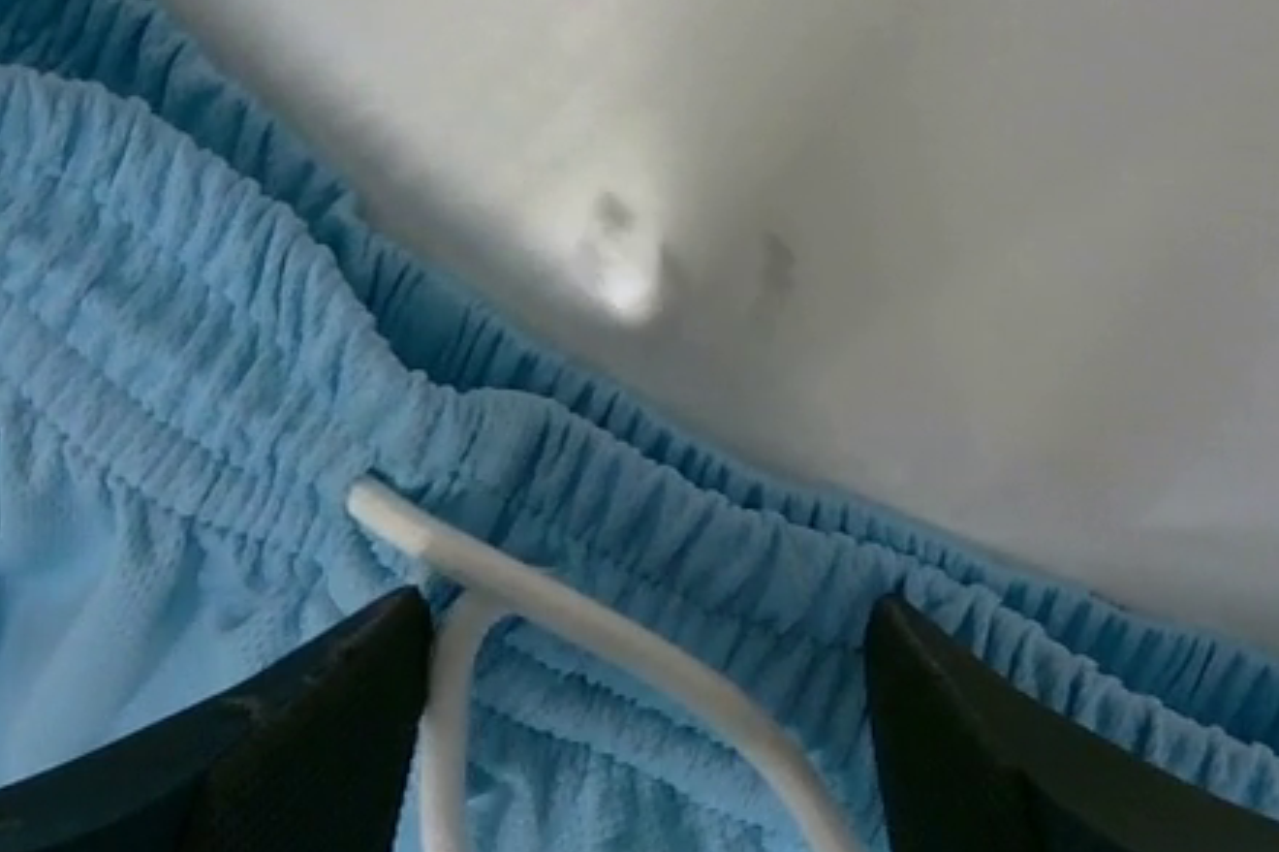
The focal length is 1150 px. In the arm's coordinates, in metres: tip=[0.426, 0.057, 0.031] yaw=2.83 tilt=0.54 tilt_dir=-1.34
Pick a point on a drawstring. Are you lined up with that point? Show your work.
Drawstring: at (504, 585)
Going straight down, the gripper lands at: (643, 620)
Error right in the picture ≈ -0.016 m
Error up in the picture ≈ 0.006 m
Picture right, in the arm's axes = (cos(yaw), sin(yaw)) = (cos(2.83), sin(2.83)) = (-0.952, 0.307)
Picture up, in the arm's axes = (-sin(yaw), cos(yaw)) = (-0.307, -0.952)
Move = error right * picture right + error up * picture up = -0.016 * (-0.952, 0.307) + 0.006 * (-0.307, -0.952) = (0.013, -0.011) m
Goal = tip + move = (0.426, 0.057) + (0.013, -0.011) = (0.439, 0.046) m
Distance to move = sqrt(0.013^2 + (-0.011)^2) = 0.017 m
Lined up (within 0.02 m)? 0.017 < 0.02, so yes
